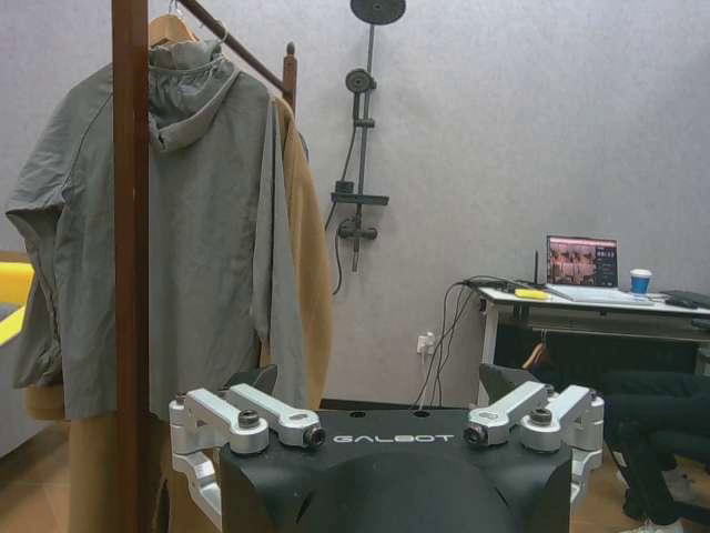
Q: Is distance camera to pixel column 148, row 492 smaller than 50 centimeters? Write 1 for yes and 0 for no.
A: 0
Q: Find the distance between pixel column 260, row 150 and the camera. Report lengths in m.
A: Roughly 0.720 meters from the viewpoint.
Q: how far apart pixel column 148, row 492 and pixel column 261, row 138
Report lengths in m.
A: Looks like 0.668 meters.
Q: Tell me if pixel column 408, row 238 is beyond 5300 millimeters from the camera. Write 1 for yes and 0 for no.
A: 0
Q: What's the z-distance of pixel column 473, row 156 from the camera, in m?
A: That's 2.159 meters.
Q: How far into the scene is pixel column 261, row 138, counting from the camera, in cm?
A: The depth is 71.7 centimeters.
